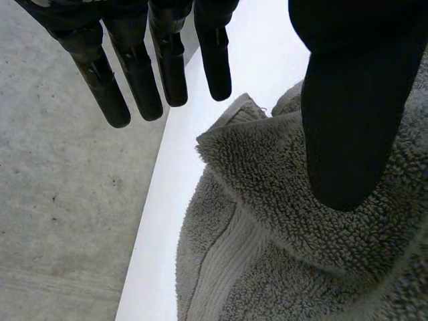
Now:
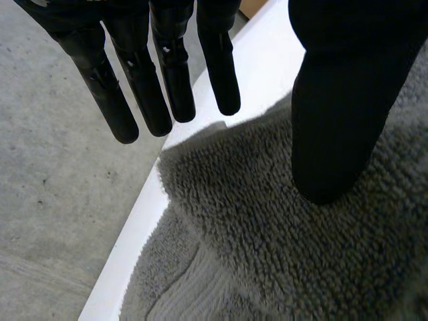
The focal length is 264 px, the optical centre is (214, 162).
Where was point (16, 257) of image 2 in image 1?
[43, 275]
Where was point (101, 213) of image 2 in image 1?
[115, 220]
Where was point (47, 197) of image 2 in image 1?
[59, 213]
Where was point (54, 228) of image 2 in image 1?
[73, 241]
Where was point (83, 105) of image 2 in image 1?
[76, 120]
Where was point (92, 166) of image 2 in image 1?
[97, 176]
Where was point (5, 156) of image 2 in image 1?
[11, 180]
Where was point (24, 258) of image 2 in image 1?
[51, 275]
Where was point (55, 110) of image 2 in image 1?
[49, 129]
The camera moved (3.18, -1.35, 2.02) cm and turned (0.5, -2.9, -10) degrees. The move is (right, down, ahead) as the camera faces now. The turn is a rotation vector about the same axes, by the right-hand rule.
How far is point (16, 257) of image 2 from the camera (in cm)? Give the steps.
Same point in image 1: (43, 275)
Lens distortion: small
Corrected for the turn = (43, 275) rotated by (-0.5, 2.9, 10) degrees = (44, 245)
Parallax in x = 44 − 16 = 28 px
Pixels from centre = 44 − 214 = -170 px
Depth = (focal length × move right − pixels from centre × move ahead) / parallax = (264 × 3.18 − (-170) × 2.02) / 28 = (839.52 − (-343.4)) / 28 = 1182.92 / 28 = 42.2 cm
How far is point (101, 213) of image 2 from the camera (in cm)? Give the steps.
Same point in image 1: (115, 220)
Lens distortion: small
Corrected for the turn = (115, 220) rotated by (-0.5, 2.9, 10) degrees = (121, 205)
Parallax in x = 121 − 101 = 20 px
Pixels from centre = 121 − 214 = -93 px
Depth = (focal length × move right − pixels from centre × move ahead) / parallax = (264 × 3.18 − (-93) × 2.02) / 20 = (839.52 − (-187.86)) / 20 = 1027.38 / 20 = 51.4 cm
